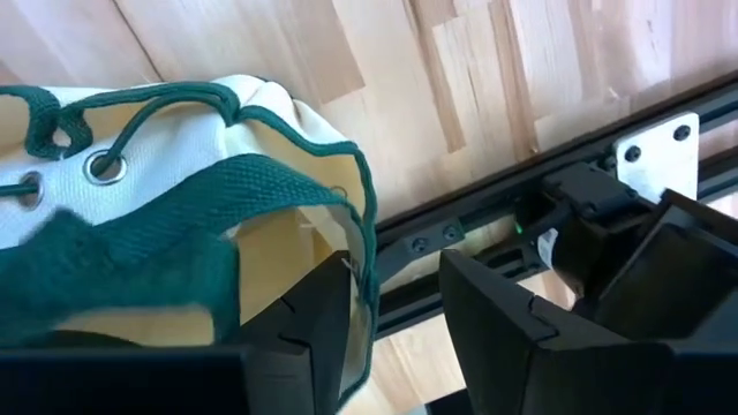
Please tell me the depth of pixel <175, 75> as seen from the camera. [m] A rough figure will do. approx. 0.19 meters
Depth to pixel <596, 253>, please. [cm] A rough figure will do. approx. 17 centimeters
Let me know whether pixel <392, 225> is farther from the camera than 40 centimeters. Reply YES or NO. NO
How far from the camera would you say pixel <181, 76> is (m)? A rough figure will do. approx. 0.19 meters
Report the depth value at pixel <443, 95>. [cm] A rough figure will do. approx. 22 centimeters
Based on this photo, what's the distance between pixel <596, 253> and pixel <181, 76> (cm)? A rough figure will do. approx. 22 centimeters
